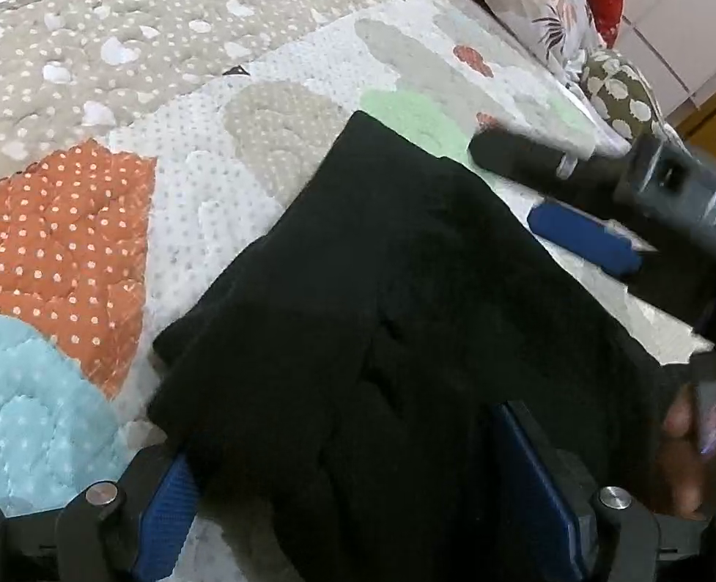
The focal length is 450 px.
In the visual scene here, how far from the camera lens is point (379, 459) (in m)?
0.111

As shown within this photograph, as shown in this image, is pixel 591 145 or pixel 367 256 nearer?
pixel 367 256

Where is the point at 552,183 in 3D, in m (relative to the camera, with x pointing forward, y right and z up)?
(0.129, 0.061, 0.034)

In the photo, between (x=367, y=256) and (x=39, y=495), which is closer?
(x=39, y=495)

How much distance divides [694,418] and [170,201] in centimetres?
19.0

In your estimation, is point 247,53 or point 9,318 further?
point 247,53

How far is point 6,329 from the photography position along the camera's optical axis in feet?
0.268

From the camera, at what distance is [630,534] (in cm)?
6.0

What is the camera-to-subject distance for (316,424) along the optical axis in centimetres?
10.6

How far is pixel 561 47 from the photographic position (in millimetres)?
549

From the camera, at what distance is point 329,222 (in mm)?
136

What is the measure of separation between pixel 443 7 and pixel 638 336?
0.388m

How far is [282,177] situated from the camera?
171 millimetres

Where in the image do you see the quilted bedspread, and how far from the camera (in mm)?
[32,226], 96 mm

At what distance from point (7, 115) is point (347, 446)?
0.475ft

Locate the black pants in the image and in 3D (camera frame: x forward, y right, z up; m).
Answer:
[405, 330], at (0.133, 0.014, -0.012)

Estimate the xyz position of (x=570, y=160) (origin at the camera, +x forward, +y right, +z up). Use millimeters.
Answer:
(122, 64, 40)

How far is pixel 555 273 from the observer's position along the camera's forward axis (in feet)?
0.558

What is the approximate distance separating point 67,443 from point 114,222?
6.4 cm
